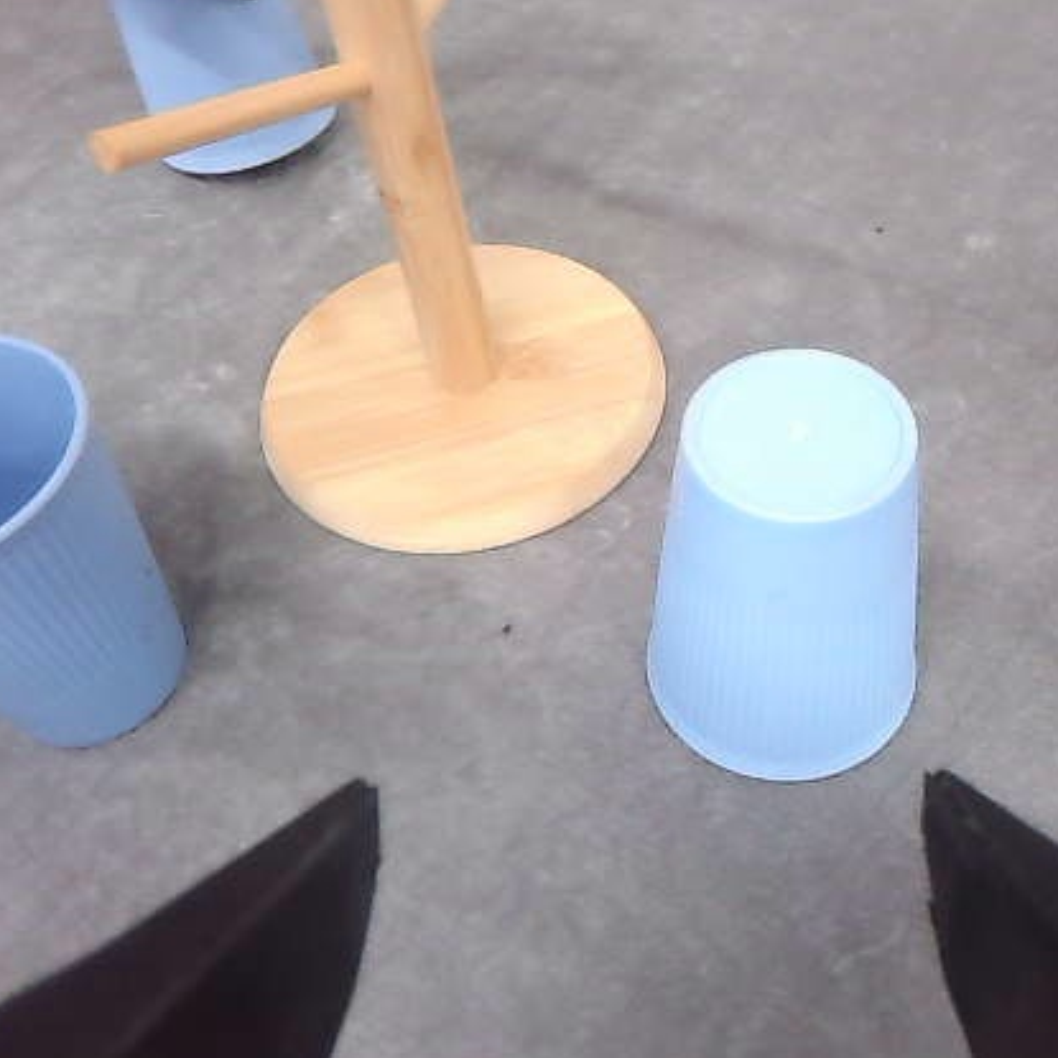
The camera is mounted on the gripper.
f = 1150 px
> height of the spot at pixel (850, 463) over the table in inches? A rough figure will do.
4
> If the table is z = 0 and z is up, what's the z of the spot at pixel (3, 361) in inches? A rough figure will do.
4
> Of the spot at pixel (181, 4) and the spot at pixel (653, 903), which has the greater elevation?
spot at pixel (181, 4)
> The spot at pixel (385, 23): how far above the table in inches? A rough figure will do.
6
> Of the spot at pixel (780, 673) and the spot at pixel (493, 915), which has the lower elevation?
spot at pixel (493, 915)
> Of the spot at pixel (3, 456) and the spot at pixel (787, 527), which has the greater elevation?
spot at pixel (787, 527)
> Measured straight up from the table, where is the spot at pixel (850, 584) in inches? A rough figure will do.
3
